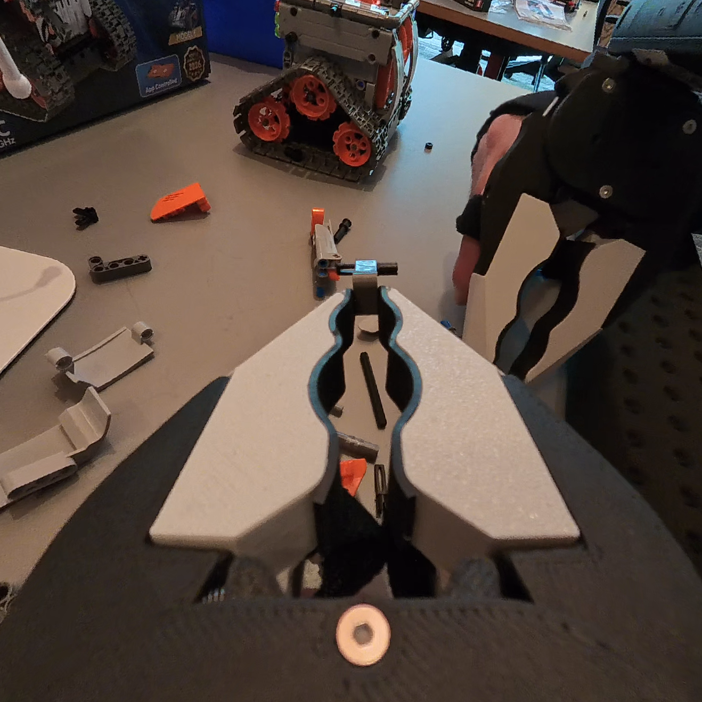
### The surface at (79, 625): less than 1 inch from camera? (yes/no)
no

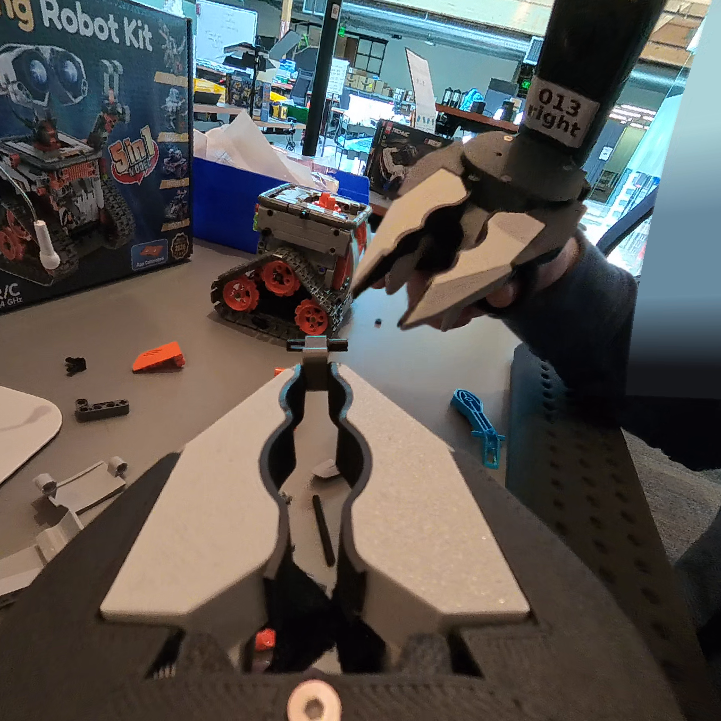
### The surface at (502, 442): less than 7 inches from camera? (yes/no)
no

